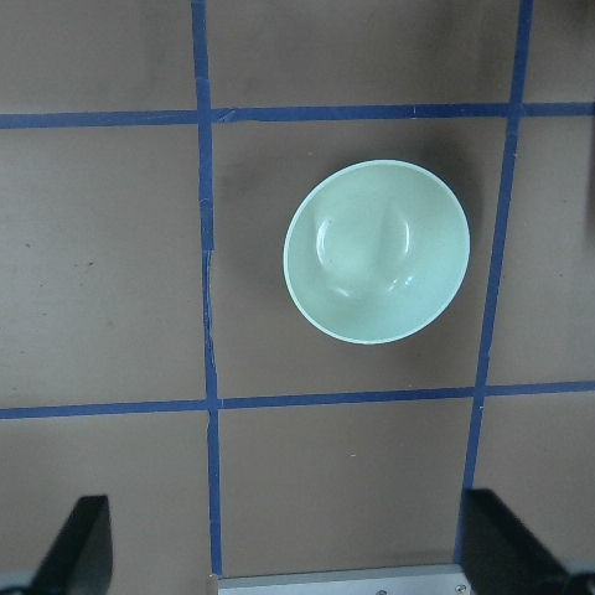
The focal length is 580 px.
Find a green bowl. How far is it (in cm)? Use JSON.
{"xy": [376, 247], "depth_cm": 46.4}
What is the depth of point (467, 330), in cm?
49.9
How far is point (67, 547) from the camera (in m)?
0.119
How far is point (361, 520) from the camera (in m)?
0.556
